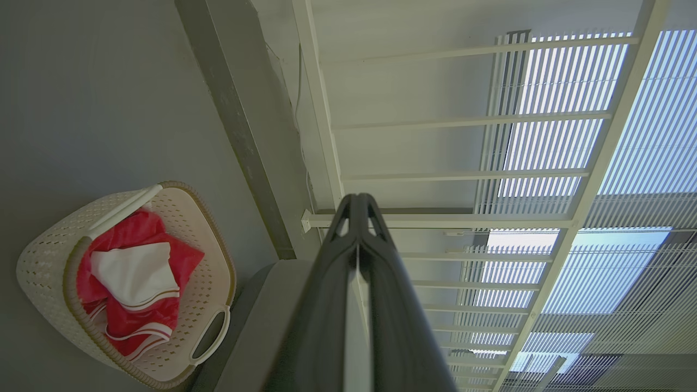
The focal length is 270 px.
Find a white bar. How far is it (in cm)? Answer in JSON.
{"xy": [441, 124], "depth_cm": 78.2}
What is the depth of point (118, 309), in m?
0.387
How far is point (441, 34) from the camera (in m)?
0.832
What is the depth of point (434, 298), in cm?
129.0
